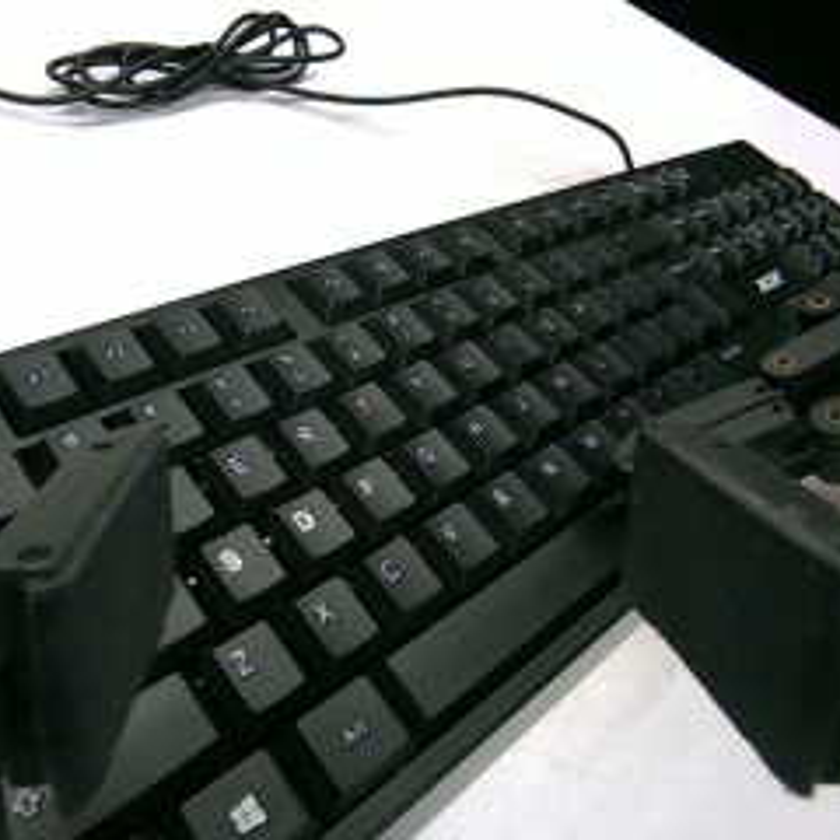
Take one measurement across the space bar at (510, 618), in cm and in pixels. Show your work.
True span ≈ 1.4 cm
Endpoints: (489, 589), (530, 645)
Span in pixels = sqrt((530 - 489)^2 + (645 - 589)^2) = 69 px
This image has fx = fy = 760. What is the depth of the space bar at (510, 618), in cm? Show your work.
Depth = focal length * true span / span in pixels = 760 * 1.4 / 69 = 15.4 cm
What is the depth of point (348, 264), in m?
0.226
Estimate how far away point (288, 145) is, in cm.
30.3
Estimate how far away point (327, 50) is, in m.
0.365
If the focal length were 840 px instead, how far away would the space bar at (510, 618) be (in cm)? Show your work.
Depth = focal length * true span / span in pixels = 840 * 1.4 / 69 = 17.0 cm
